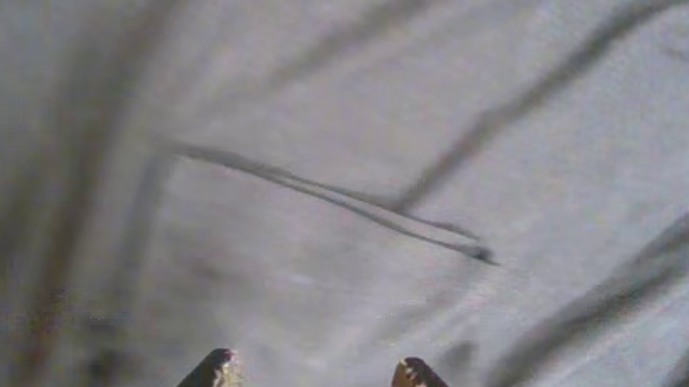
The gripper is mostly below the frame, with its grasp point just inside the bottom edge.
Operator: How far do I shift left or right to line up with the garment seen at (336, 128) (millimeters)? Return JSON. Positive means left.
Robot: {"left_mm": -7}
